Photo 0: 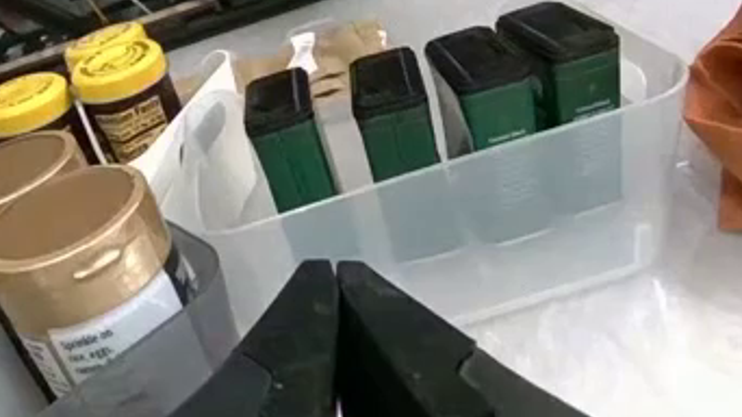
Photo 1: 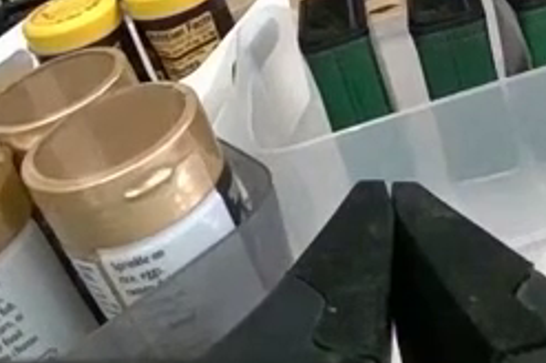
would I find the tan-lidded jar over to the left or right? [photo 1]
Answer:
left
